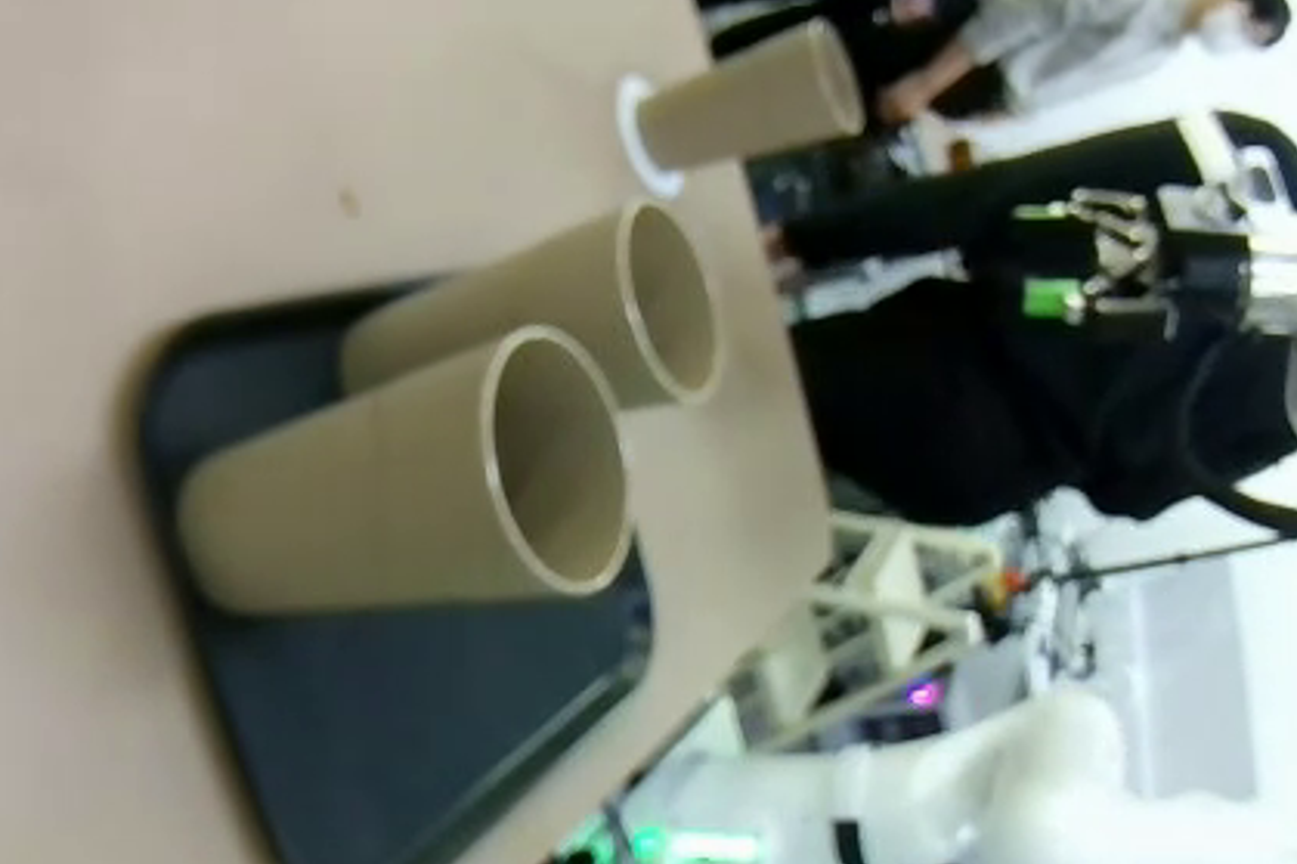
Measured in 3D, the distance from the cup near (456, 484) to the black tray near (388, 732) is 20.3 centimeters.
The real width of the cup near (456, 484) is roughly 7.6 centimeters.
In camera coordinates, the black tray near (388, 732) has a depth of 49.9 centimeters.
